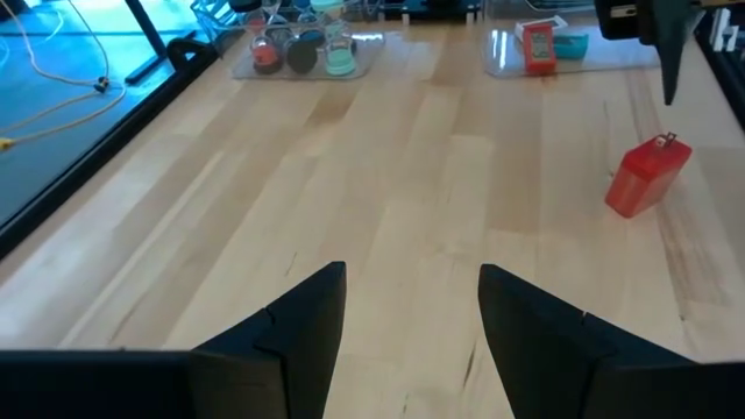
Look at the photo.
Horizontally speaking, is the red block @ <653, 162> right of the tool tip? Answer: yes
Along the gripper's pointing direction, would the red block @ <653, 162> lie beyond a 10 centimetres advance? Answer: yes
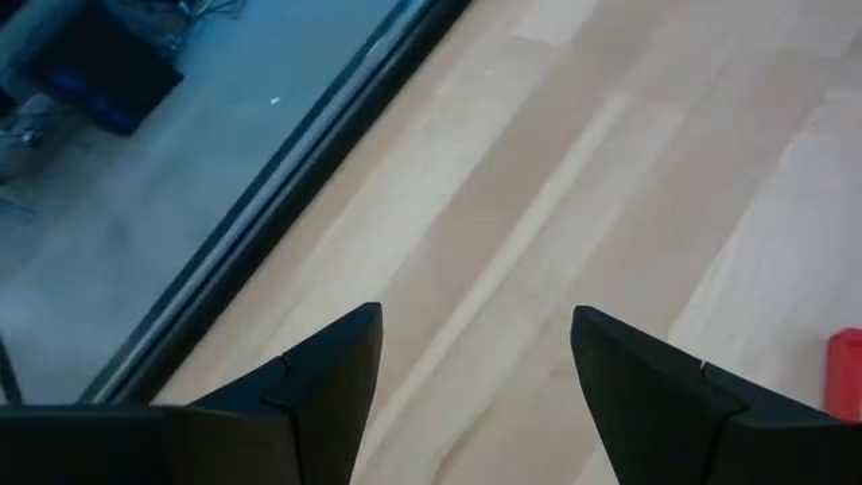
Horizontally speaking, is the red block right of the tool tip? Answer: yes
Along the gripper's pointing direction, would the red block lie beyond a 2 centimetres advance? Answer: yes
